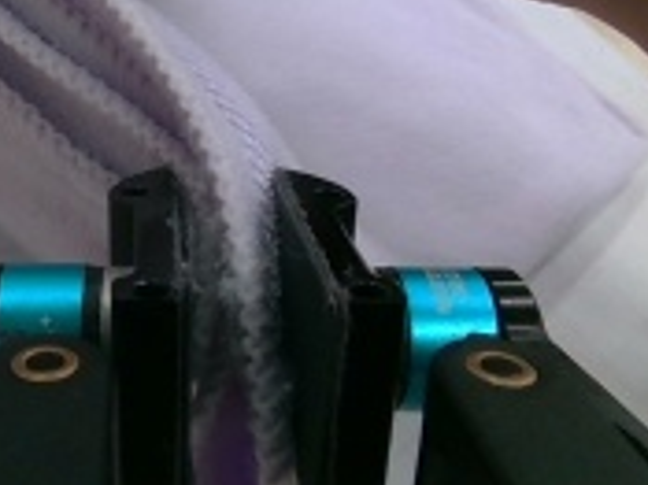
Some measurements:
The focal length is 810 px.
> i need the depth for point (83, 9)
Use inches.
roughly 4.1 in
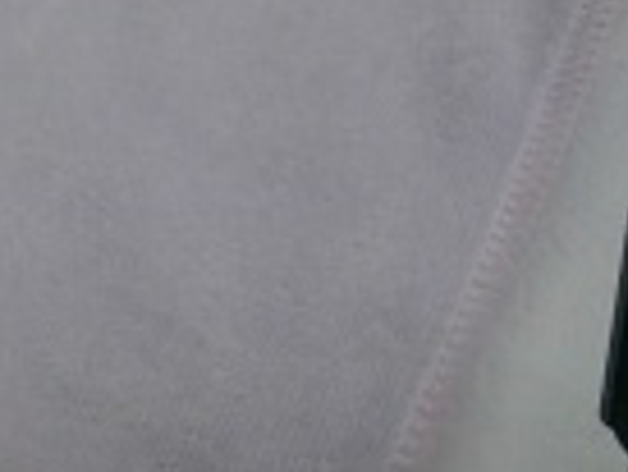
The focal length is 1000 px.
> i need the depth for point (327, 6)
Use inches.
roughly 8.3 in
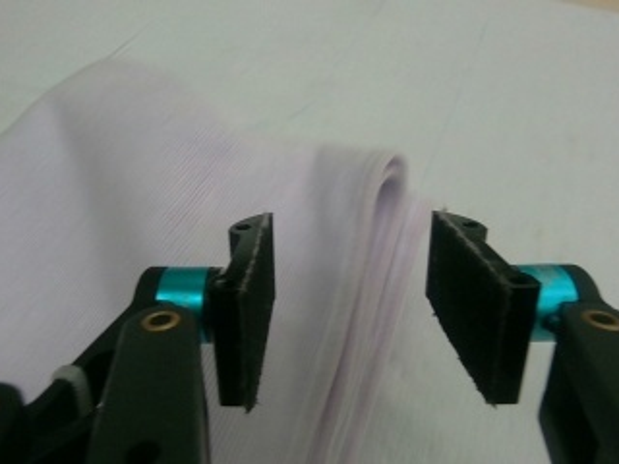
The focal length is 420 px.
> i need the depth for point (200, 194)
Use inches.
roughly 7.7 in
